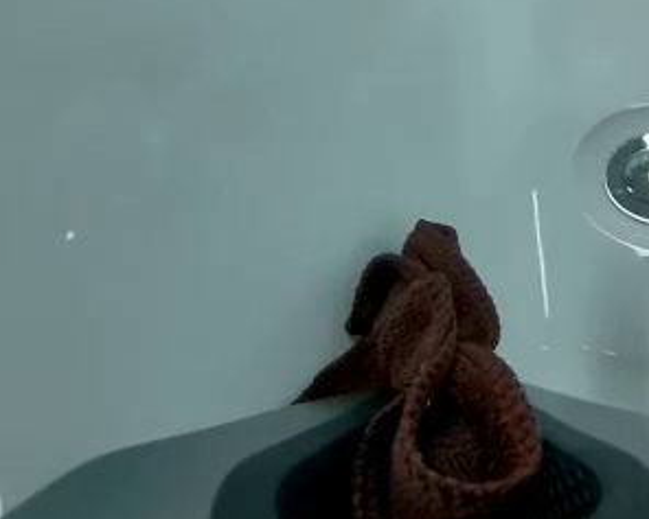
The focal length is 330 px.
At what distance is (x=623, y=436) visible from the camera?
50mm

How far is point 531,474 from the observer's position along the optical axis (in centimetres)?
5.8

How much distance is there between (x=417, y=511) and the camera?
6.1cm

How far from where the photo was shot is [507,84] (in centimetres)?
21.3

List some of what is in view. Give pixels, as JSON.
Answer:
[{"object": "crumpled dark reddish-brown cloth", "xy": [426, 395]}]

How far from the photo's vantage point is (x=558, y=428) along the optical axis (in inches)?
2.42

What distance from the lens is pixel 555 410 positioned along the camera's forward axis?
2.67 inches

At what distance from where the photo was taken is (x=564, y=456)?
54 mm

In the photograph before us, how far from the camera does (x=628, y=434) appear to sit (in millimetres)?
49
